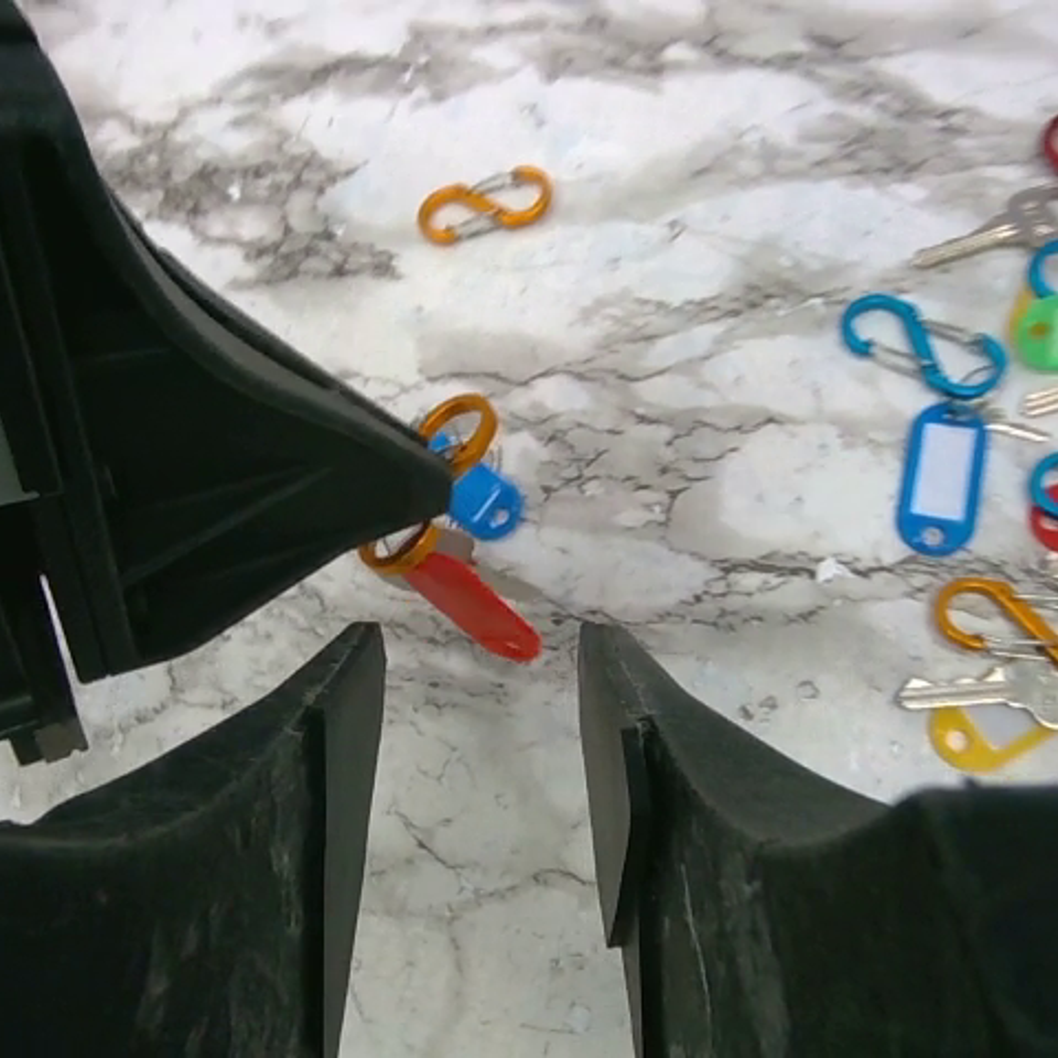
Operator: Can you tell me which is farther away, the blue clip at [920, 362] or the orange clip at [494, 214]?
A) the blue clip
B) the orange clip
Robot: B) the orange clip
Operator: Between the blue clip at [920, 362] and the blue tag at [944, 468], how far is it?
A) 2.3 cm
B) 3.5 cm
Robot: B) 3.5 cm
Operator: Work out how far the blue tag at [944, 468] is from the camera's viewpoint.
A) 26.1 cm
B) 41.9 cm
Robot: A) 26.1 cm
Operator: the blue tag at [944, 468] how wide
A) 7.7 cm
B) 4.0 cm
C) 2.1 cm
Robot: C) 2.1 cm
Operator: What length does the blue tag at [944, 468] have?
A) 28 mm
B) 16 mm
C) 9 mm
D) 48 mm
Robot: D) 48 mm
